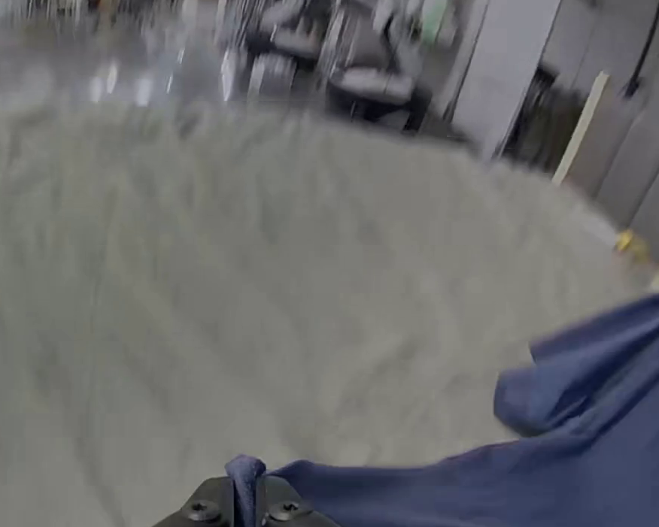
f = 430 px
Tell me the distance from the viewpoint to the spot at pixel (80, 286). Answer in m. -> Around 0.375 meters.
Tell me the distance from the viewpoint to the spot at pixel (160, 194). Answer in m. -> Around 0.549 meters.
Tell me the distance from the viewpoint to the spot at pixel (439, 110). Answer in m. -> Around 3.840 meters.
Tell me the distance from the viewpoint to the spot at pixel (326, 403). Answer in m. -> Around 0.361 meters.
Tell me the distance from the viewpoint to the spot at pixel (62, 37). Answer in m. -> Around 3.880 meters.
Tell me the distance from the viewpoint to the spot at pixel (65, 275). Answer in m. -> Around 0.378 meters.
